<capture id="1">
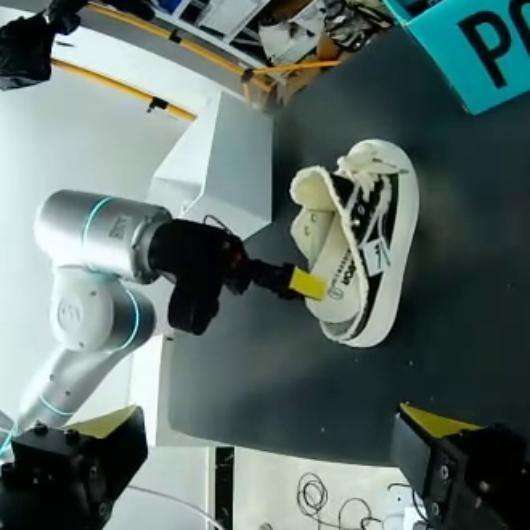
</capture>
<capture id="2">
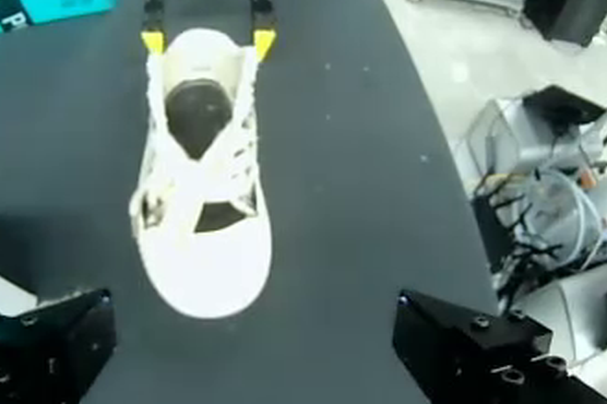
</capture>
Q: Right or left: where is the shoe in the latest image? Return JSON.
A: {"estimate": "left"}
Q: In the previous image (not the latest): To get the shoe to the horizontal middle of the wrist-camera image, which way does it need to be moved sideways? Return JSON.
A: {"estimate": "left"}
